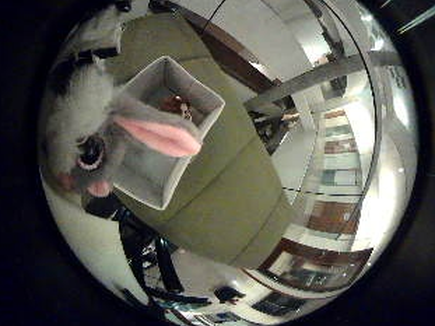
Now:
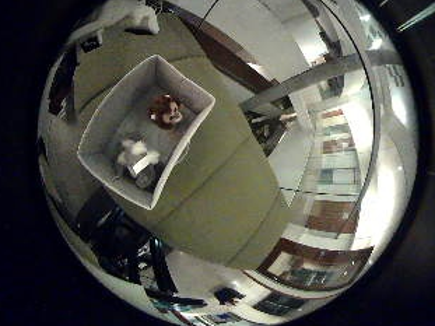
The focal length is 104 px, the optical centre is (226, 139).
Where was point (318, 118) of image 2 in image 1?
[320, 118]
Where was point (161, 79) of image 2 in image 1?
[171, 80]
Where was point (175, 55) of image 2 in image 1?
[182, 55]
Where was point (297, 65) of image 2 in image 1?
[299, 64]
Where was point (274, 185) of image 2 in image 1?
[277, 185]
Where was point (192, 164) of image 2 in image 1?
[201, 164]
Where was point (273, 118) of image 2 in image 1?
[275, 118]
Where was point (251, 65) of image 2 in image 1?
[253, 64]
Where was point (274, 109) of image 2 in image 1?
[277, 109]
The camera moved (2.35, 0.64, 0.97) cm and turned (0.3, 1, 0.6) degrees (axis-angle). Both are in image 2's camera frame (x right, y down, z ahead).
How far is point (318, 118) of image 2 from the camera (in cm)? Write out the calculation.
Match in image 1: (320, 118)
Lens distortion: too large to triangulate
Depth by eye ~ 446.6 cm
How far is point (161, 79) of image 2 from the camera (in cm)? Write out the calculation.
Match in image 1: (171, 80)
Lens distortion: too large to triangulate
Depth by eye ~ 29.8 cm
